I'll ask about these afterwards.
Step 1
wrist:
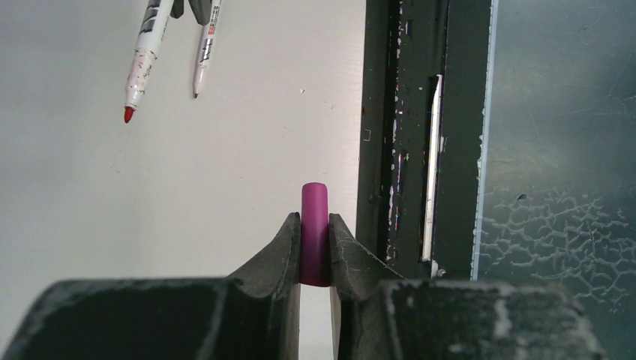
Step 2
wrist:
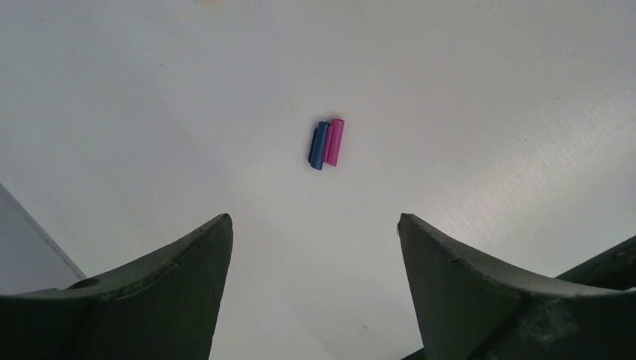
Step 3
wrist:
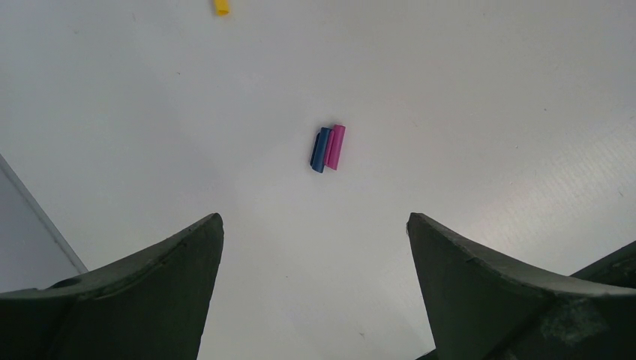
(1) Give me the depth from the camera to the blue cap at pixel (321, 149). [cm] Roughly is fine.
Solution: roughly 30 cm
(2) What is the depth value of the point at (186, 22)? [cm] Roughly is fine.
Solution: roughly 32 cm
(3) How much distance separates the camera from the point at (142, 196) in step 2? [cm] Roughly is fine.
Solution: roughly 33 cm
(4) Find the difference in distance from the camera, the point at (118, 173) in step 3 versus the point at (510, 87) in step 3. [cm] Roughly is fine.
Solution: roughly 8 cm
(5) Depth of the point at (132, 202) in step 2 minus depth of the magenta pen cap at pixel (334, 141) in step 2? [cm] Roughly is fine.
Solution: roughly 6 cm
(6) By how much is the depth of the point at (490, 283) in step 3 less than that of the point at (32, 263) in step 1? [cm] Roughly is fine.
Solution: 25 cm
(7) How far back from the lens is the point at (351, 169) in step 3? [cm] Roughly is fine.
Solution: roughly 31 cm
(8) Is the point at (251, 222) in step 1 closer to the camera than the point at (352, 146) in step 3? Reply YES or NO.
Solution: NO
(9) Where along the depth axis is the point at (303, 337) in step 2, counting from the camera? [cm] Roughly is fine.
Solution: roughly 34 cm
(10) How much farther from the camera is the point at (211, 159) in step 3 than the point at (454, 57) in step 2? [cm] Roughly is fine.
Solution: 7 cm
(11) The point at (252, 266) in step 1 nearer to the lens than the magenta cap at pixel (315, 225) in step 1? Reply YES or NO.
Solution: YES
